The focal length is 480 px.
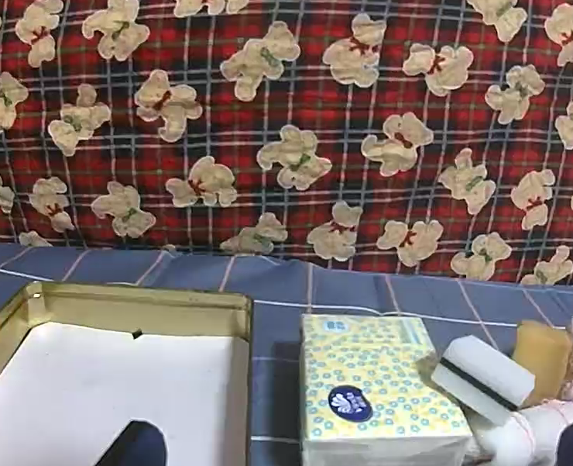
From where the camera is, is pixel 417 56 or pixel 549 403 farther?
pixel 417 56

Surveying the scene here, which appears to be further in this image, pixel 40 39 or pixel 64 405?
pixel 40 39

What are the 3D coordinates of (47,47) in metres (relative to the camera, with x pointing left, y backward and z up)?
(0.258, -0.432, 0.200)

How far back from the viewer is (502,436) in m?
0.227

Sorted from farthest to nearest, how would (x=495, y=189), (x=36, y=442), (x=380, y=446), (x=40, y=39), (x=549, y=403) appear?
(x=495, y=189) → (x=40, y=39) → (x=549, y=403) → (x=36, y=442) → (x=380, y=446)

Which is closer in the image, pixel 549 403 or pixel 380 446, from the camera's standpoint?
pixel 380 446

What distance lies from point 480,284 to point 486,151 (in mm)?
159

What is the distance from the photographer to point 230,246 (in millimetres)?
539

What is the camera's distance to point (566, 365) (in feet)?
0.933

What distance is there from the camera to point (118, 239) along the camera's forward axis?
20.96 inches

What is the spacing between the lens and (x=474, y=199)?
517 mm

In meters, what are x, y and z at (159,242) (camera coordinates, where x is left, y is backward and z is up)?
(0.147, -0.533, -0.008)

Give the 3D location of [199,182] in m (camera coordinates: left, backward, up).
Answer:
(0.093, -0.497, 0.054)

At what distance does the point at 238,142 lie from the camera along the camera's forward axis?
48.3 centimetres

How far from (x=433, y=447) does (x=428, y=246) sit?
0.346 m

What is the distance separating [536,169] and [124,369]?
483mm

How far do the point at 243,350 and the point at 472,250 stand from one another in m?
0.326

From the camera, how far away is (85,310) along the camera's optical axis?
361 millimetres

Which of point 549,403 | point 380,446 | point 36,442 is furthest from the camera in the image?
point 549,403

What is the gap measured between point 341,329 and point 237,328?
93 millimetres

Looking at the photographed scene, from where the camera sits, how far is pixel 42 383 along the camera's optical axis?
11.59 inches

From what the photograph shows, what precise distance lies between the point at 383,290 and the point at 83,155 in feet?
1.179

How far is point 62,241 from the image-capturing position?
54.3 centimetres
